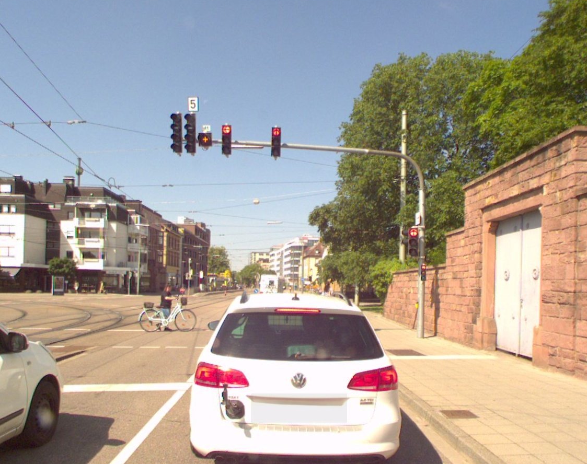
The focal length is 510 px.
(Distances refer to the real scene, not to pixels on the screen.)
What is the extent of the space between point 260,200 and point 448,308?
2964 centimetres

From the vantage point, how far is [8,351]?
13.6ft

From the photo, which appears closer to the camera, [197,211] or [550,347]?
[550,347]

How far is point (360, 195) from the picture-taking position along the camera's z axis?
79.0 feet

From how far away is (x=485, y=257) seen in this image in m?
11.7

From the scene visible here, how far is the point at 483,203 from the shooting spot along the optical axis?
38.6 feet

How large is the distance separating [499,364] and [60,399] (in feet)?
24.3

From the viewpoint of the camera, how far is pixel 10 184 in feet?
223

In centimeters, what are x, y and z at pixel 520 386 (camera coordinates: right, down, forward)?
(314, 213, 696)

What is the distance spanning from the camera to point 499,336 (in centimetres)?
1120

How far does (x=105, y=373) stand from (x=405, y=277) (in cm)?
1302

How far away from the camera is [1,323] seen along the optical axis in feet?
13.9

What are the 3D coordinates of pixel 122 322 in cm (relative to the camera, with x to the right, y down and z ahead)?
(-708, 369, 2039)

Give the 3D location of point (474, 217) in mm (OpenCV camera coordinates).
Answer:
(4299, -297, 12297)

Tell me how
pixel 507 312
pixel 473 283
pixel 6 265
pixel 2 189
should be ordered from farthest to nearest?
1. pixel 2 189
2. pixel 6 265
3. pixel 473 283
4. pixel 507 312

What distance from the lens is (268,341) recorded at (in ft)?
11.9

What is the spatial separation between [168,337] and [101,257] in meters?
58.8

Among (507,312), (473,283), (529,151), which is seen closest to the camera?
(529,151)

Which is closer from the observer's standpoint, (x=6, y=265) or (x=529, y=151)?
(x=529, y=151)

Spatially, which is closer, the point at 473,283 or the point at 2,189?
the point at 473,283

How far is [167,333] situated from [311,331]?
12730 mm

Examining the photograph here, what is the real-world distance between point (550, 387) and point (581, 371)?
1.24 metres

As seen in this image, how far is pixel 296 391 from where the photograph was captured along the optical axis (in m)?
3.57
